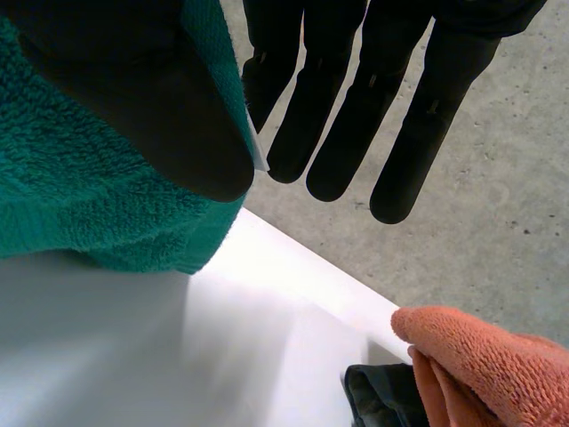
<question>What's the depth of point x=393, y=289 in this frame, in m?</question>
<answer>0.577 metres</answer>
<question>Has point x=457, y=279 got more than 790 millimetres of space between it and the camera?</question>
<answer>No</answer>
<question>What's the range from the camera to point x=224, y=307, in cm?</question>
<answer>29.9 centimetres</answer>
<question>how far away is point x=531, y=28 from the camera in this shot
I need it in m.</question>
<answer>0.469 metres</answer>
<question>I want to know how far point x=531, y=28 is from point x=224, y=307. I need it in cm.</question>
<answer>53.5 centimetres</answer>
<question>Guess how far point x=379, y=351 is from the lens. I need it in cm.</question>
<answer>38.5 centimetres</answer>
